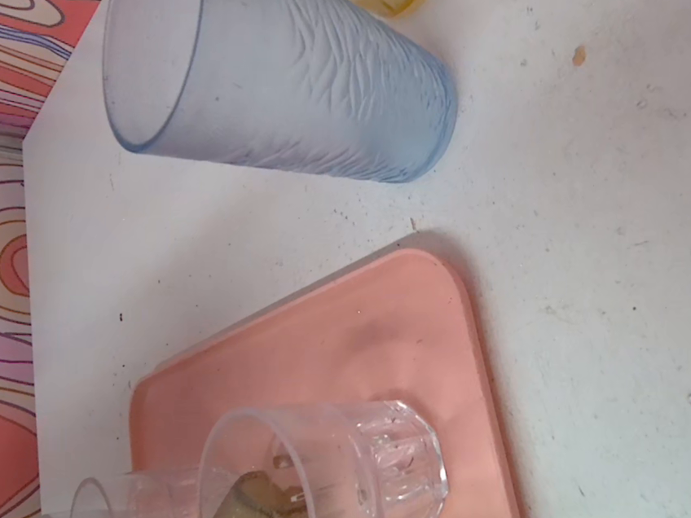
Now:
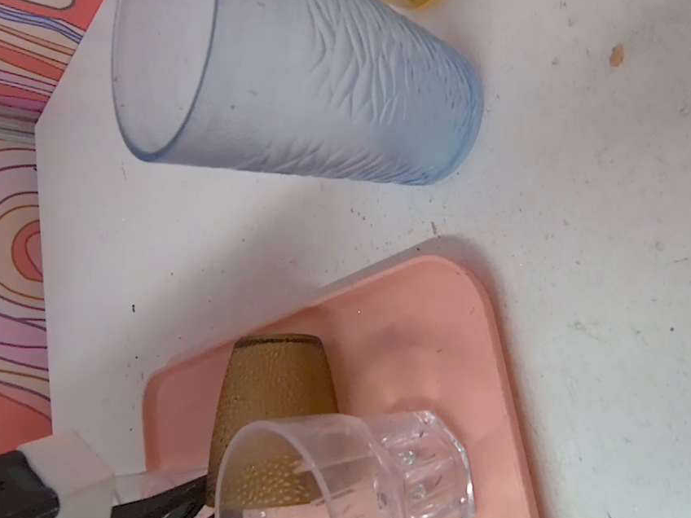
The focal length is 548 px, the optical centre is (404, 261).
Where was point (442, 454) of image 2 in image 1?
[415, 438]
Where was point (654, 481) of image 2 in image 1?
[621, 454]
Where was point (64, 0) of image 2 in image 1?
[54, 17]
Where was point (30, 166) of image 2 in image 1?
[17, 181]
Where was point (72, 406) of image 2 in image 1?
[57, 418]
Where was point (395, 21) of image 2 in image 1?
[372, 24]
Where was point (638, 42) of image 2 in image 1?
[598, 43]
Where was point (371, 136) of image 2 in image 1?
[350, 131]
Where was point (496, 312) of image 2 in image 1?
[472, 301]
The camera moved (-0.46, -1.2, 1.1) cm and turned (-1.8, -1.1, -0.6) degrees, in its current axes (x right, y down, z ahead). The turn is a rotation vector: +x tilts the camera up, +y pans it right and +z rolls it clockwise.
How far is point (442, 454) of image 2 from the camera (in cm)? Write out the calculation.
Match in image 1: (415, 438)
Lens distortion: small, but non-square pixels can throw off triangulation
Depth by eye ≈ 24.8 cm
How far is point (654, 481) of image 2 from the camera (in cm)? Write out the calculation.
Match in image 1: (621, 454)
Lens distortion: small, but non-square pixels can throw off triangulation
Depth by eye ≈ 20.2 cm
